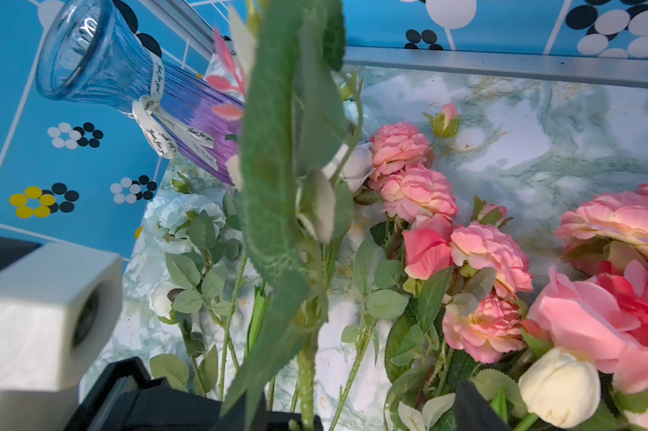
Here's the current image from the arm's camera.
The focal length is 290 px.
Quick one: lateral offset from the jaws to the vase @ (94, 61)? Measure in centimetres.

21.2cm left

How far do you have to raise or lower the gripper, in its own frame, to point straight at the vase @ (94, 61)? Measure in centimetres.

9.8cm up

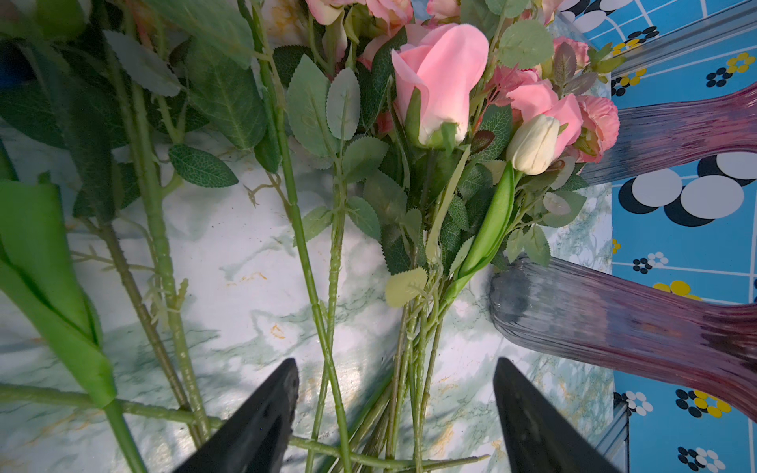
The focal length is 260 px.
Quick one: lateral offset from the jaws to the broad green leaf @ (198, 166)? Measure in centimetres.

10.5cm left

How far do you have to raise or lower the gripper, in its own frame, to point straight at the ribbed pink vase @ (668, 135)? Measure in centimetres.

3.0cm up

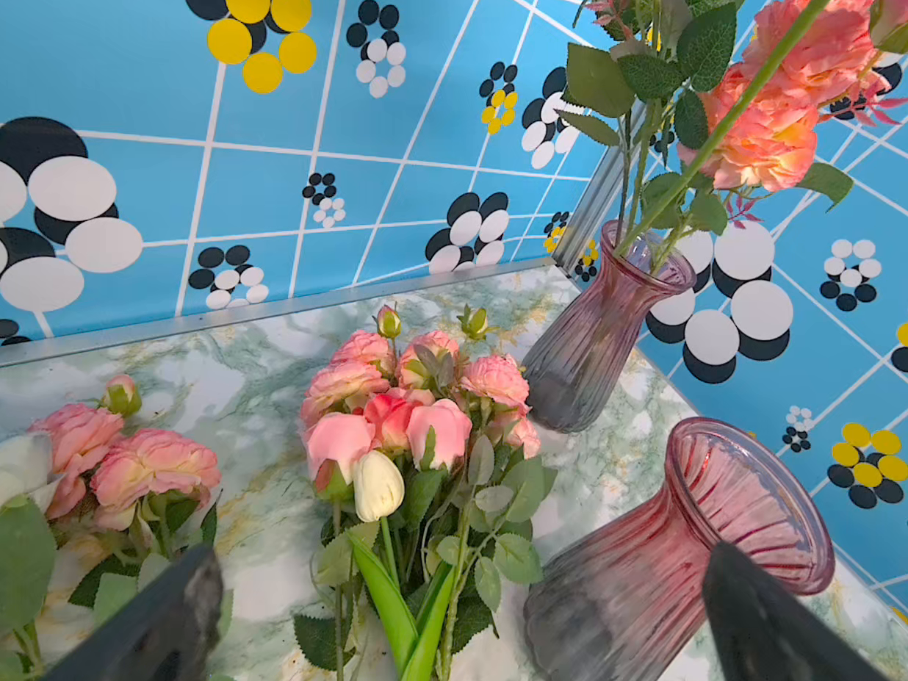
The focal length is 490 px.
Quick one: lateral offset from the jaws to the ribbed pink vase @ (613, 612)? Measure in centimetres.

10.8cm right

How far do you have to raise or lower the gripper, in its own frame, to point straight at the ribbed pink vase @ (613, 612)? Measure in centimetres.

24.4cm down

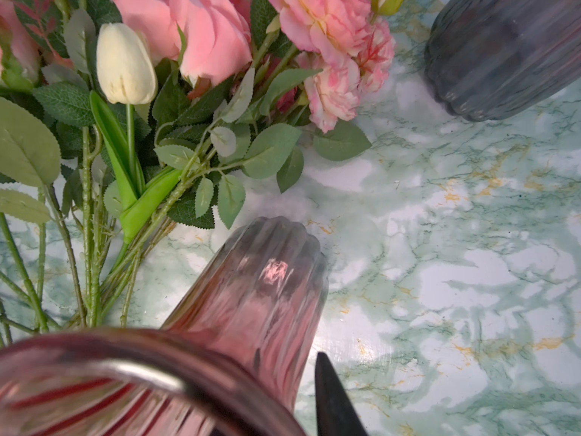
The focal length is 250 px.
Quick one: lateral offset from the jaws to the stem @ (50, 194)? Measure in centimetres.

19.5cm left

How far do you have to raise or lower the gripper, in its own frame, to point straight at the white tulip bud @ (126, 71)? Measure in centimetres.

9.6cm up

